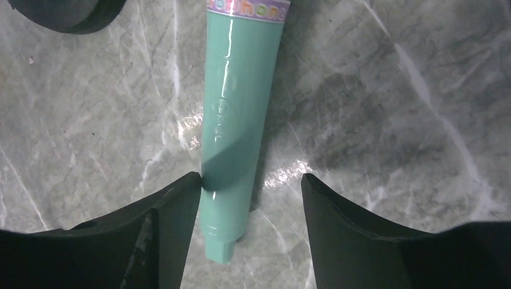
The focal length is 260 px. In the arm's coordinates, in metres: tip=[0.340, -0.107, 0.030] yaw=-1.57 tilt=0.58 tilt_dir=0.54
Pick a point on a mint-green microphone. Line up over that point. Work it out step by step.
Mint-green microphone: pixel (245, 22)
Spot straight below the gripper: (250, 176)
Gap right in the picture ≈ 0.006 m
Gap up in the picture ≈ 0.079 m
Picture right, in the arm's axes = (cos(yaw), sin(yaw)) = (cos(-1.57), sin(-1.57)) = (0.001, -1.000)
Picture up, in the arm's axes = (-sin(yaw), cos(yaw)) = (1.000, 0.001)
Move = gap right · picture right + gap up · picture up = 0.006 · (0.001, -1.000) + 0.079 · (1.000, 0.001) = (0.079, -0.006) m
New position = tip + move = (0.340, -0.107) + (0.079, -0.006) = (0.419, -0.113) m
Distance to move = √(0.079² + (-0.006)²) = 0.079 m
Lined up to begin with (within 0.02 m)? 0.079 ≥ 0.02, so no
